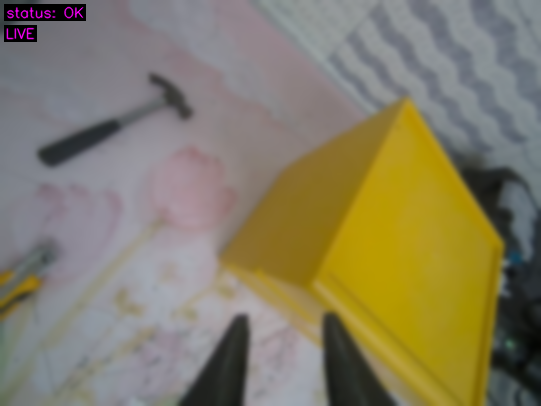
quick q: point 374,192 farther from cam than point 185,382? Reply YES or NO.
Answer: NO
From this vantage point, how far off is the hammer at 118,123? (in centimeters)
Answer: Approximately 29.8 cm
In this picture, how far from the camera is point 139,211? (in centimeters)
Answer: Approximately 29.9 cm
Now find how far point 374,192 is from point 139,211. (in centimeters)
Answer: Approximately 27.7 cm
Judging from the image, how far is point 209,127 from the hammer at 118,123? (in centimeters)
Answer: Approximately 11.4 cm
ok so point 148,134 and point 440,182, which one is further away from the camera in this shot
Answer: Point 148,134
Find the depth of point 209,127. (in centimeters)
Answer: Approximately 35.4 cm
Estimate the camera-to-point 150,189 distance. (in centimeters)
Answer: Approximately 30.8 cm
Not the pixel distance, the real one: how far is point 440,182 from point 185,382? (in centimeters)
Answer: Approximately 35.4 cm
